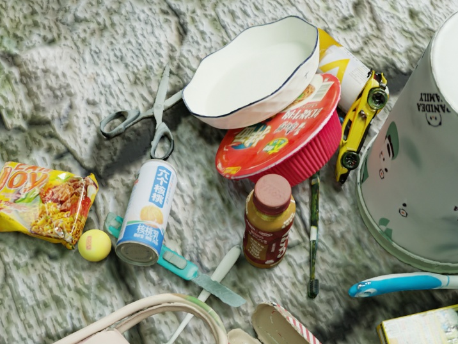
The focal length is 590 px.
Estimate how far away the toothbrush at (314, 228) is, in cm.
77.8
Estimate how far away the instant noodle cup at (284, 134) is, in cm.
76.3
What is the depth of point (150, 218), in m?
0.717
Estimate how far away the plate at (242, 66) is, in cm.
80.0
